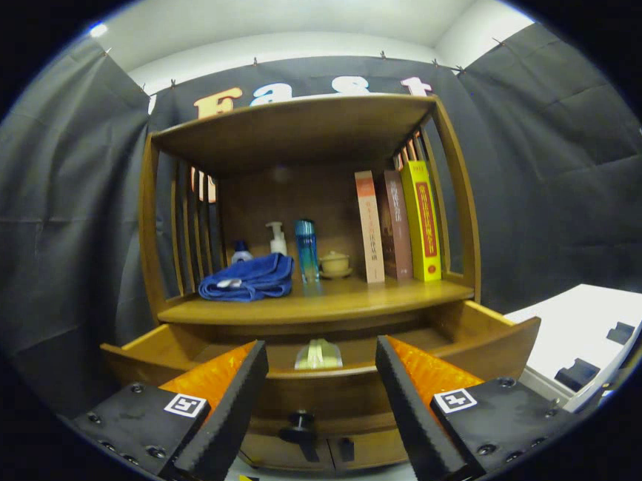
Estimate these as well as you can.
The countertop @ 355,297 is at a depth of 45.7 centimeters.
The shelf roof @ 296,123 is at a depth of 49.3 centimeters.
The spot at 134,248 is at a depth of 98.4 centimeters.
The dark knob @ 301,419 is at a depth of 19.1 centimeters.
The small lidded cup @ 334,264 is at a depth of 68.7 centimeters.
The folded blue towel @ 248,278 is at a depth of 51.5 centimeters.
